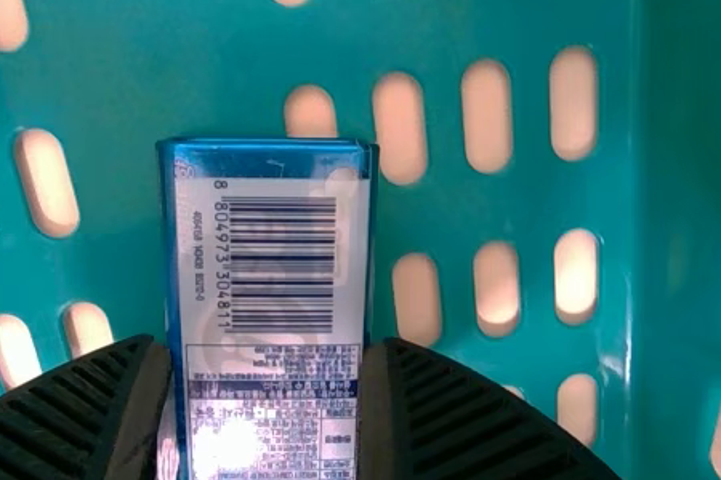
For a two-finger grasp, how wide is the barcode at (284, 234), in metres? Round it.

0.02

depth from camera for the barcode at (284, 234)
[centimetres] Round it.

12

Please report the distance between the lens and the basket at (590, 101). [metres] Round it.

0.12

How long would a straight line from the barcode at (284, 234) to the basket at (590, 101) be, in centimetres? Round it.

7

